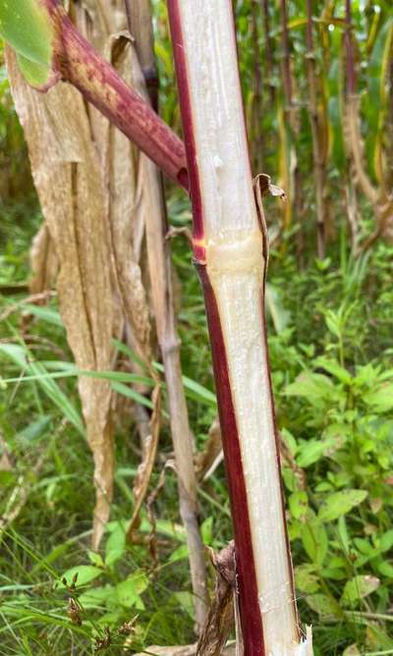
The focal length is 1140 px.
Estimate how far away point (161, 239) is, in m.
0.785
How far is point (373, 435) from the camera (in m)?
0.889
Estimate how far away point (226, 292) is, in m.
0.624
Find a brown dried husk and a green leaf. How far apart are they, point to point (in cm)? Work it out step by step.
Brown dried husk: pixel (74, 250), depth ~ 86.8 cm
Green leaf: pixel (312, 389), depth ~ 91.9 cm
Difference in the image plane ~ 21.5 cm
Depth difference = 91.9 - 86.8 = 5.1 cm
Total distance = sqrt(difference in the image plane**2 + depth difference**2) = sqrt(21.5**2 + 5.1**2) = 22.1 cm
